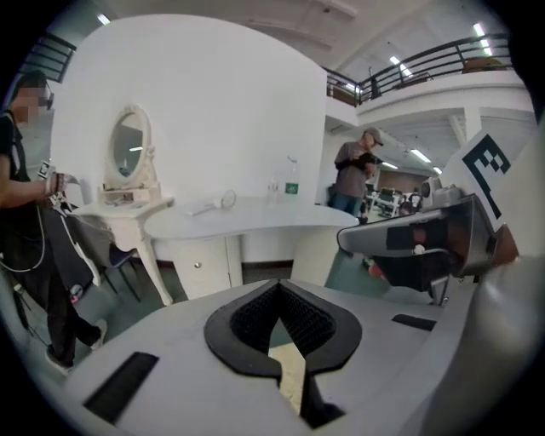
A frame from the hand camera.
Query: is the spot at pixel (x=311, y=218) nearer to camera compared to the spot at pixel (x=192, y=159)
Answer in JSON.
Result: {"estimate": true}
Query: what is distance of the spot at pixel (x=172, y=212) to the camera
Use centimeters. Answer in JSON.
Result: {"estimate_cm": 56.5}
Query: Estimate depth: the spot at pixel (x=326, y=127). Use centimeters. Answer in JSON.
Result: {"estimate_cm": 275.5}
